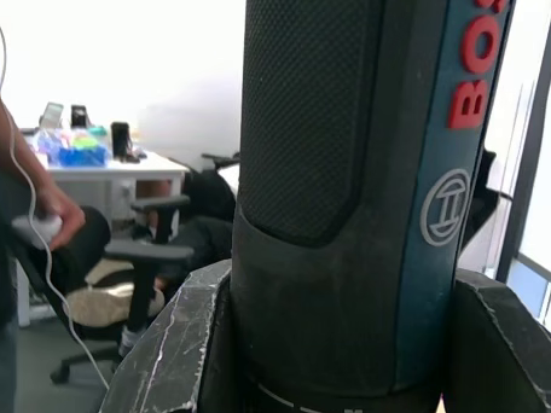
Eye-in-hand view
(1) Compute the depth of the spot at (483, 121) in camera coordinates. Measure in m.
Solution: 0.063
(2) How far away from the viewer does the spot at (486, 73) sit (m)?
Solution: 0.060
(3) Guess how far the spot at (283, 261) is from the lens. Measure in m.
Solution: 0.066
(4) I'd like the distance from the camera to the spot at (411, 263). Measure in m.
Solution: 0.063
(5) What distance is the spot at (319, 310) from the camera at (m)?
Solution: 0.066
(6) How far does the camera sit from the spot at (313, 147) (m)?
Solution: 0.061
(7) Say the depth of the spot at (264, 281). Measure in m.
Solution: 0.069
